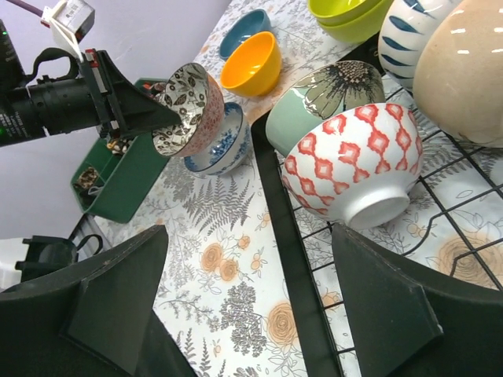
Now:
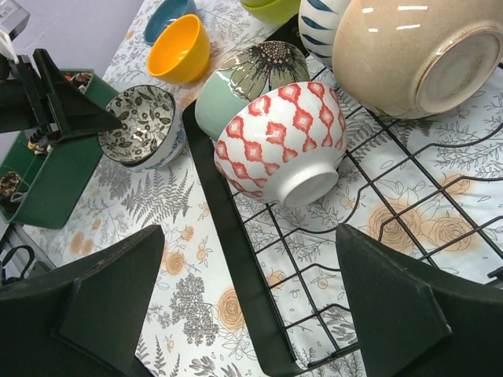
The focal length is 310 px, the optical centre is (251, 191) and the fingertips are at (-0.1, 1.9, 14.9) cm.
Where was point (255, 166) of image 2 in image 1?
[323, 183]
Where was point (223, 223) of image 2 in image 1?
[283, 236]
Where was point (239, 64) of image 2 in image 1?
[315, 82]
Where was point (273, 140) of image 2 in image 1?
[346, 159]
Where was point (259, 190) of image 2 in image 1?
[325, 208]
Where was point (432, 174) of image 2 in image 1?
out of view
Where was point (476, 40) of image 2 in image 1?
out of view
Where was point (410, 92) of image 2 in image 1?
[502, 119]
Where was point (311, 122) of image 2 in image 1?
[387, 145]
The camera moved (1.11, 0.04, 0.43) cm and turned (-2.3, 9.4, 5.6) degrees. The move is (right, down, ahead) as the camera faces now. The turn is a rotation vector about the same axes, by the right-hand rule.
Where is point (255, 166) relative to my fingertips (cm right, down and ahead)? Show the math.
Same point in image 1: (323, 183)
Lens distortion: small, but there's too little parallax to triangulate reliably
Depth by eye ≈ 22.2 cm
Right of the camera = (x - centre x) * depth / focal length = (255 - 251) * 22.2 / 310 = 0.3 cm
Down from the camera = (y - centre y) * depth / focal length = (166 - 191) * 22.2 / 310 = -1.8 cm
Offset = (right, down, depth) - fingertips = (0.3, -1.8, 22.2) - (-0.1, 1.9, 14.9) = (0.4, -3.7, 7.3) cm
Is that point where the fingertips would close? no
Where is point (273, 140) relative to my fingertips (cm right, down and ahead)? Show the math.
Same point in image 1: (346, 159)
Lens distortion: small
Corrected for the turn = (346, 159) rotated by (2.3, -9.4, -5.6) degrees = (289, 141)
Parallax in x = 289 - 273 = 16 px
Pixels from centre = 289 - 251 = 38 px
Depth = (focal length * move right - pixels from centre * move ahead) / parallax = (310 * 1.11 - 38 * 0.43) / 16 = (344.1 - 16.34) / 16 = 327.76 / 16 = 20.5 cm
Right of the camera = (x - centre x) * depth / focal length = (273 - 251) * 20.5 / 310 = 1.5 cm
Down from the camera = (y - centre y) * depth / focal length = (140 - 191) * 20.5 / 310 = -3.4 cm
Offset = (right, down, depth) - fingertips = (1.5, -3.4, 20.5) - (-0.1, 1.9, 14.9) = (1.6, -5.3, 5.6) cm
Is that point where the fingertips would close? no
